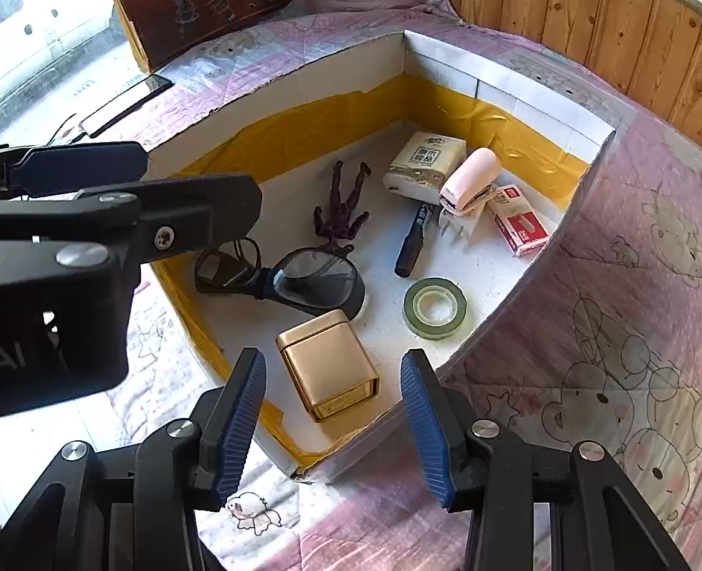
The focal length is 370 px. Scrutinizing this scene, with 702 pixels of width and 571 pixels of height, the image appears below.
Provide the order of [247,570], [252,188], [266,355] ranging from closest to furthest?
[252,188] → [247,570] → [266,355]

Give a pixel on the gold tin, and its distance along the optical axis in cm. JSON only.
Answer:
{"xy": [329, 371], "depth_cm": 21.3}

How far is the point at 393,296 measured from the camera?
0.29m

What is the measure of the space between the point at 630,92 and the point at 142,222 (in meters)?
0.73

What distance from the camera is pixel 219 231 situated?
0.305 feet

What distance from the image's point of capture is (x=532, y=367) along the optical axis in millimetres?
250

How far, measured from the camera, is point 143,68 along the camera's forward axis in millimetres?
568

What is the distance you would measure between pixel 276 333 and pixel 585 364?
0.24 meters

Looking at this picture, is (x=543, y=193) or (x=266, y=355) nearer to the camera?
(x=266, y=355)

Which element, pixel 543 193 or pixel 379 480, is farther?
pixel 543 193

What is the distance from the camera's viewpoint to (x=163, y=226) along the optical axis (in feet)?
0.23

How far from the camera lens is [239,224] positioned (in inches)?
3.88

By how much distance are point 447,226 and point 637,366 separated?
8.37 inches

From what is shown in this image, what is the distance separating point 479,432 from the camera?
0.260 feet

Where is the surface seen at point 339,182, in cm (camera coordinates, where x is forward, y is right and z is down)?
(34.2, -1.1, -9.6)

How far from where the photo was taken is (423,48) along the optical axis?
299mm

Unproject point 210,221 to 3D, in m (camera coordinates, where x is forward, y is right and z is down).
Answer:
(0.083, -0.033, -0.015)

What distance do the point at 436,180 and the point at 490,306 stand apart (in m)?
0.11
